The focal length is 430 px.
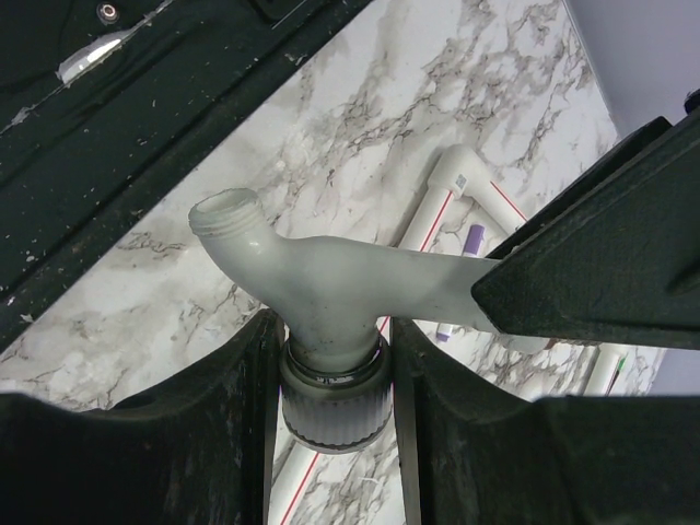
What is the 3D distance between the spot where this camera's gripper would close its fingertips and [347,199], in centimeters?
22.5

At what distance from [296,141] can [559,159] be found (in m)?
0.338

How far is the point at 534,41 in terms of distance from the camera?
465 mm

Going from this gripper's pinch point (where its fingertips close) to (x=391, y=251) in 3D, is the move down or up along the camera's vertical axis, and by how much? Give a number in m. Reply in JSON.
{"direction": "up", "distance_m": 0.023}

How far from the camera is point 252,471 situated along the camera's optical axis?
94 mm

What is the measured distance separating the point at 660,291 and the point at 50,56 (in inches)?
12.32

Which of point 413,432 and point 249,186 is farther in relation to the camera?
point 249,186

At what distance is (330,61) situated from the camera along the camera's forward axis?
0.342m

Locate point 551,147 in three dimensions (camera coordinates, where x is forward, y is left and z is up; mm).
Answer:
(496, -231, 138)

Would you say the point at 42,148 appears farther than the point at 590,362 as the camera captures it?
No

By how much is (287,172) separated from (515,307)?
0.890ft

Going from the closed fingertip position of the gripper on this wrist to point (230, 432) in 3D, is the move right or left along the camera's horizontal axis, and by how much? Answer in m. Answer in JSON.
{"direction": "left", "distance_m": 0.017}

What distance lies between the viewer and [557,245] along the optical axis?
0.082 metres

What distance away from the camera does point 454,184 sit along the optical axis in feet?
1.241

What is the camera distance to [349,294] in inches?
4.52

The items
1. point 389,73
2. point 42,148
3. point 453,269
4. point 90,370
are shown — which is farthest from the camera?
point 389,73

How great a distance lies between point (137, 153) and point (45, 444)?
280 millimetres

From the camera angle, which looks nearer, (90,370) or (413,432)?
(413,432)

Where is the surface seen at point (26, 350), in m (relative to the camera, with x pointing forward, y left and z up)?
(0.255, 0.197, -0.051)

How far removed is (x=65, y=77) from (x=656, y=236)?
0.304 meters

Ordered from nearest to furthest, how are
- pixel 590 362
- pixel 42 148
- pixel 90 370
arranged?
1. pixel 42 148
2. pixel 90 370
3. pixel 590 362

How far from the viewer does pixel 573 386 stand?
56.8cm

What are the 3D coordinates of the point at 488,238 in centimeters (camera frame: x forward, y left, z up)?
(45.3, -14.3, 2.8)

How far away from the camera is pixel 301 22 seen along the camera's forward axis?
0.326 metres

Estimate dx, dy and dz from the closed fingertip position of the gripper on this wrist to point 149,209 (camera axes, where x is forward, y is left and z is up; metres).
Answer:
(0.137, 0.131, 0.057)

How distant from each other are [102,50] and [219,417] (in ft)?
0.908

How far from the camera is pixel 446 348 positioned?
438mm
